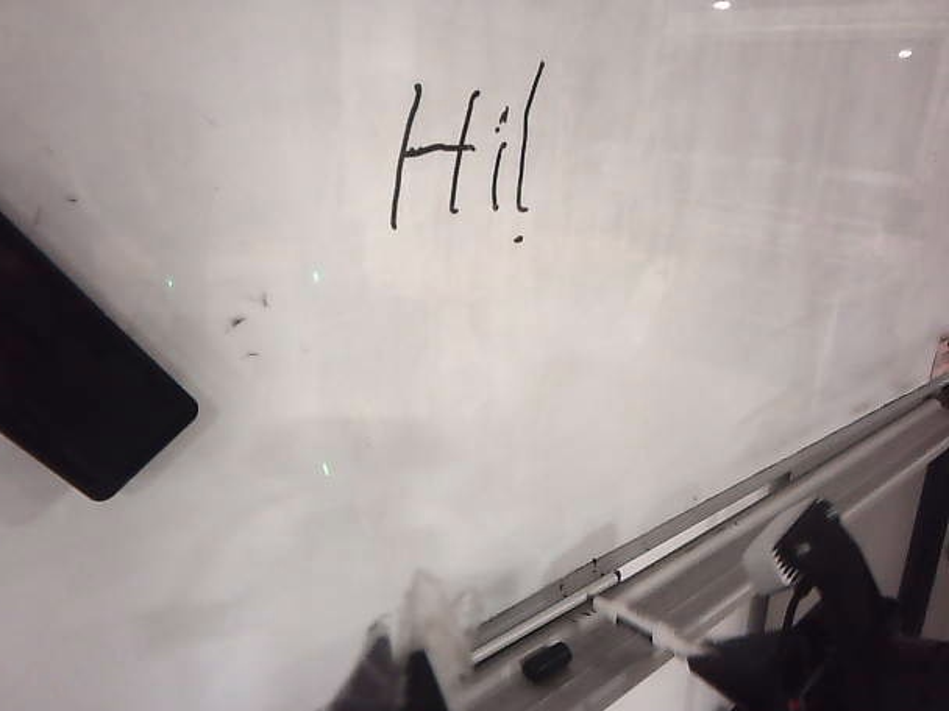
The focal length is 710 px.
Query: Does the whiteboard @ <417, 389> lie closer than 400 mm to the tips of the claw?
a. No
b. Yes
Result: b
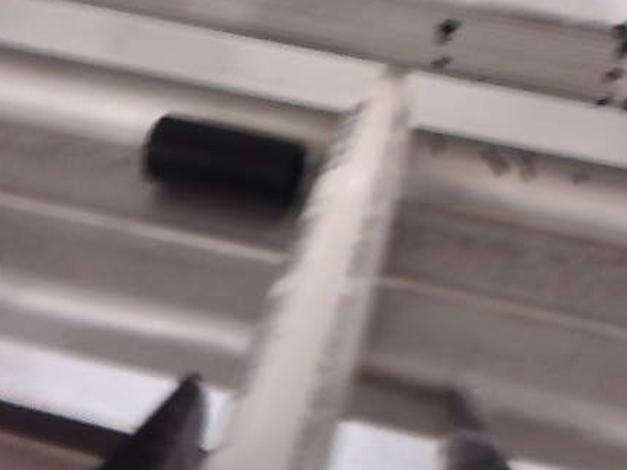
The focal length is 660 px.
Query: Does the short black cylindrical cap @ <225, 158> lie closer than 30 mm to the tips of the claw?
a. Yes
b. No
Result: b
